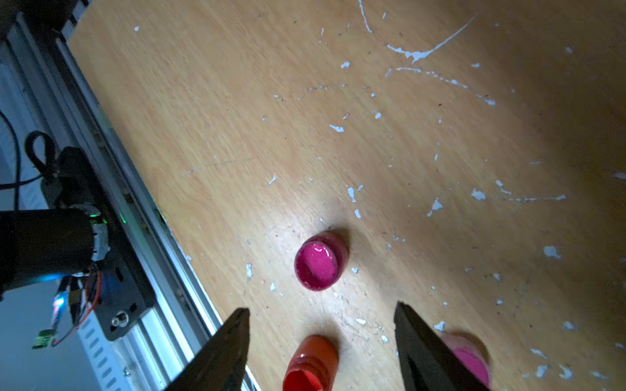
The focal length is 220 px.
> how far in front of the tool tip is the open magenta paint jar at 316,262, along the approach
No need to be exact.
Close to 5 centimetres.
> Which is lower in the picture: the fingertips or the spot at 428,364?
The spot at 428,364 is lower in the picture.
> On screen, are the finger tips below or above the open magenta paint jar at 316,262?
In the image, the finger tips are below the open magenta paint jar at 316,262.
